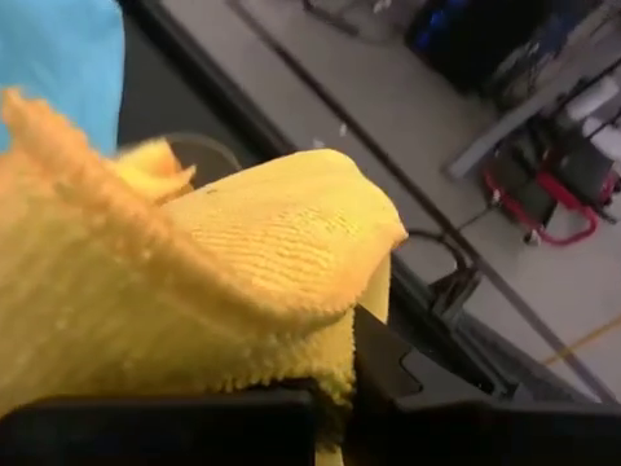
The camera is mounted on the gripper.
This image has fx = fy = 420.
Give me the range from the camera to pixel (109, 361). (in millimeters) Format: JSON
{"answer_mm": 60}
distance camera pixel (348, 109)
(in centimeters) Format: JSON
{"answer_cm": 181.3}
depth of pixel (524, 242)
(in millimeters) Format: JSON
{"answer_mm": 1944}
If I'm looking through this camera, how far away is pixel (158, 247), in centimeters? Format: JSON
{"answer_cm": 5.6}
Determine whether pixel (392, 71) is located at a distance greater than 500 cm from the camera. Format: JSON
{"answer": false}
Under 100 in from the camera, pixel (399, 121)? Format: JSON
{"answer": true}
